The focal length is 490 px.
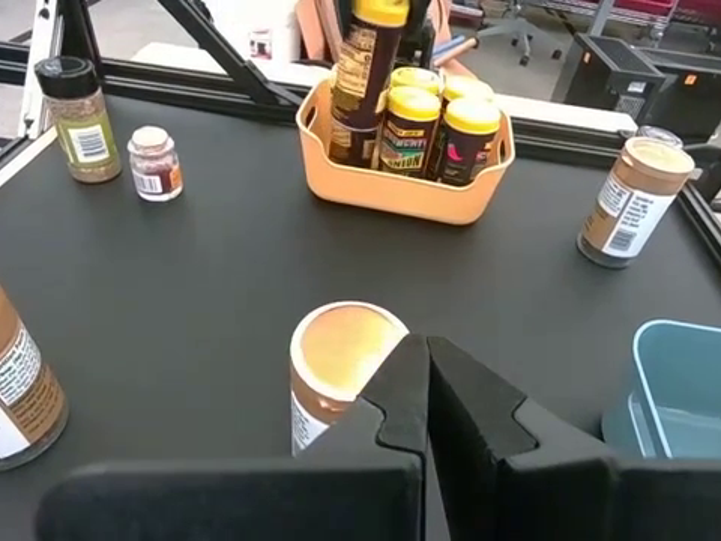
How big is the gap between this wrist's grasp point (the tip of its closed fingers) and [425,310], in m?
0.293

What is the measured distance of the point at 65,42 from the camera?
1.779ft

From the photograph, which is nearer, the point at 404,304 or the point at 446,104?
the point at 404,304

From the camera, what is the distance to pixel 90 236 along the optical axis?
1.383 feet

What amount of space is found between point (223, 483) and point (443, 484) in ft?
0.204

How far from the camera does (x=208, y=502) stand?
3.5 cm

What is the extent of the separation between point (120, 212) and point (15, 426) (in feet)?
0.773

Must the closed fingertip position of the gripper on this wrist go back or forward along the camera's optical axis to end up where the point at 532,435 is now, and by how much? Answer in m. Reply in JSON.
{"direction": "back", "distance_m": 0.046}

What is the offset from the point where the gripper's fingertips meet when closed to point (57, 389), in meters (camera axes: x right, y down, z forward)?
(-0.194, 0.052, 0.183)

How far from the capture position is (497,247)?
46.8 cm

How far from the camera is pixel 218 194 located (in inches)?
18.92

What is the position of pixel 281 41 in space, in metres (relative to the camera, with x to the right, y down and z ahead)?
(-0.345, -1.008, 2.146)

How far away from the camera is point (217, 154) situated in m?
0.532

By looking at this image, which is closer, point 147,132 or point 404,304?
point 404,304

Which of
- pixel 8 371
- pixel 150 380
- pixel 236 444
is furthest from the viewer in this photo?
pixel 150 380

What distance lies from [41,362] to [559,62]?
3929 millimetres

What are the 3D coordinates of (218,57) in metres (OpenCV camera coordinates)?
(-0.160, -0.240, 0.554)

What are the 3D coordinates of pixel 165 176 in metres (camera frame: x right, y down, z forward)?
(-0.178, -0.086, 0.452)

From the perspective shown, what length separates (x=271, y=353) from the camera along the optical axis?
13.89 inches

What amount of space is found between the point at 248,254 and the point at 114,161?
175 mm

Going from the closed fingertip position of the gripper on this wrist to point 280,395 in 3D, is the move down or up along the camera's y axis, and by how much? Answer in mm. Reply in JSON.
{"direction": "down", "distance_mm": 66}

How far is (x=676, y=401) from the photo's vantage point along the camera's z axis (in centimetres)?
33.7

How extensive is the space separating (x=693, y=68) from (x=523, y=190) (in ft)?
7.093

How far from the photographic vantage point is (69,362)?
0.331 metres

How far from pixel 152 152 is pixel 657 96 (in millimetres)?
2184

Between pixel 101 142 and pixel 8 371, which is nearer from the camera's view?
pixel 8 371

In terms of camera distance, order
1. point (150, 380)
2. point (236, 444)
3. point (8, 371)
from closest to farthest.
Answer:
point (8, 371) → point (236, 444) → point (150, 380)
